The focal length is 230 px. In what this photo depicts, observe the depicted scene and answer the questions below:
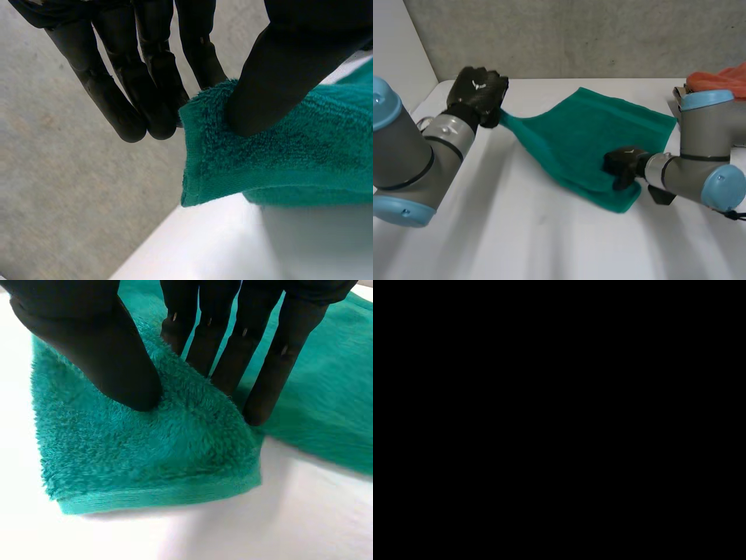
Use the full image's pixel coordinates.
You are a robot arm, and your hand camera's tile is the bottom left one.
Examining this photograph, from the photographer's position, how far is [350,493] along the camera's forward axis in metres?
0.127

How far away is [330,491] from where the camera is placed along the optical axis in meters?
0.128

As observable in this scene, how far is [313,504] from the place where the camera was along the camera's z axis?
0.124 m

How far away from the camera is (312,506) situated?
0.124m

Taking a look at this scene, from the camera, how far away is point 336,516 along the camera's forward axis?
12.1 centimetres

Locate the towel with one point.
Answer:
[145, 454]

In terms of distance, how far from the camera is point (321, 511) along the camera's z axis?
122mm

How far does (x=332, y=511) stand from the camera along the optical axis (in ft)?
0.401
